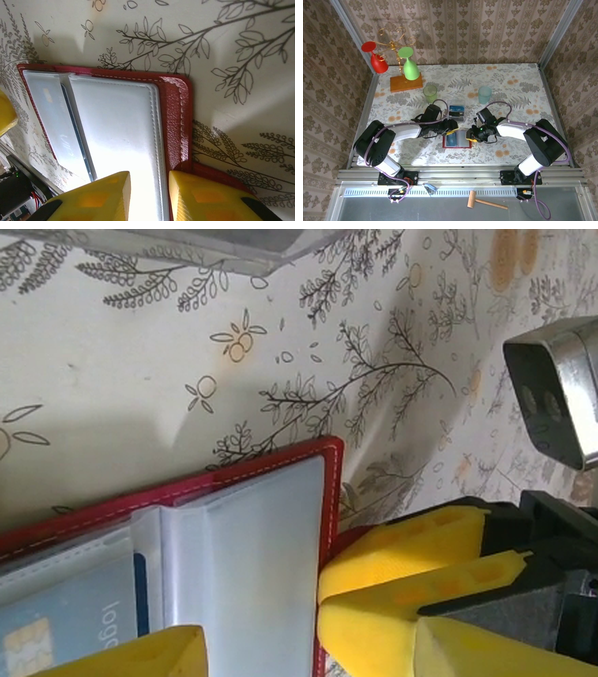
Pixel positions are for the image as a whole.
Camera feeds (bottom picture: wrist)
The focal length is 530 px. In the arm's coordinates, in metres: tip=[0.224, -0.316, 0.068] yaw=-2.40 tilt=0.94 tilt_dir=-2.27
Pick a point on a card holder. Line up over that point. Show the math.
Card holder: at (203, 483)
Spot straight below the gripper: (150, 568)
Gap right in the image ~ 0.021 m
Gap up in the image ~ 0.013 m
Image right, in the arm's axes = (cos(yaw), sin(yaw)) = (cos(-2.40), sin(-2.40)) = (-0.737, -0.675)
Image up, in the arm's axes = (-sin(yaw), cos(yaw)) = (0.675, -0.737)
Move = gap right * image right + gap up * image up = 0.021 * (-0.737, -0.675) + 0.013 * (0.675, -0.737) = (-0.007, -0.024) m
Target = tip + move = (0.224, -0.316) + (-0.007, -0.024) = (0.217, -0.340) m
Distance to move = sqrt((-0.007)**2 + (-0.024)**2) = 0.025 m
Lined up already (within 0.02 m)? 0.025 >= 0.02, so no
